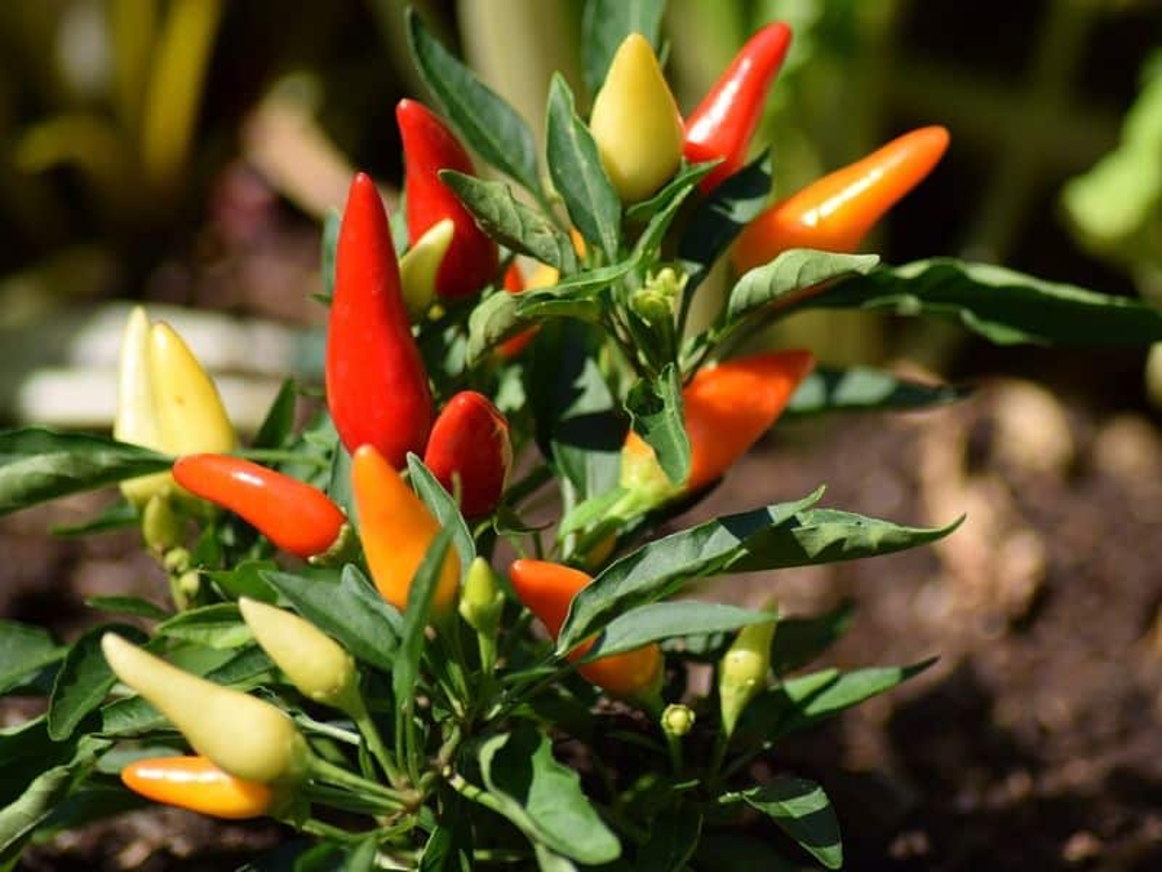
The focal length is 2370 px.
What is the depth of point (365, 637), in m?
0.382
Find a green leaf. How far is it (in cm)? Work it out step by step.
Pixel: (670, 567)
Edge pixels: (557, 643), (821, 489)
Size in pixels = √((821 − 557)² + (643 − 489)²) = 306 px
Real size ≈ 5.0 cm
Distance from the camera = focal length × real size / size in pixels = 2370 × 5.0 / 306 = 38.7 cm
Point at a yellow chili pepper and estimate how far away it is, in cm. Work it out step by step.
Pixel: (215, 717)
Edge pixels: (100, 644), (305, 773)
Size in pixels = √((305 − 100)² + (773 − 644)²) = 242 px
Real size ≈ 3.8 cm
Distance from the camera = focal length × real size / size in pixels = 2370 × 3.8 / 242 = 37.2 cm
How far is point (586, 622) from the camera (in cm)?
38.4
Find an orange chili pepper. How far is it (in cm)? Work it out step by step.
Pixel: (841, 201)
Edge pixels: (734, 263), (947, 140)
Size in pixels = √((947 − 734)² + (263 − 140)²) = 246 px
Real size ≈ 4.5 cm
Distance from the camera = focal length × real size / size in pixels = 2370 × 4.5 / 246 = 43.4 cm
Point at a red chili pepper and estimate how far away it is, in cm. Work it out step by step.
Pixel: (374, 339)
Edge pixels: (356, 176), (388, 461)
Size in pixels = √((388 − 356)² + (461 − 176)²) = 287 px
Real size ≈ 4.9 cm
Distance from the camera = focal length × real size / size in pixels = 2370 × 4.9 / 287 = 40.5 cm
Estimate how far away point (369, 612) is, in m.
0.385
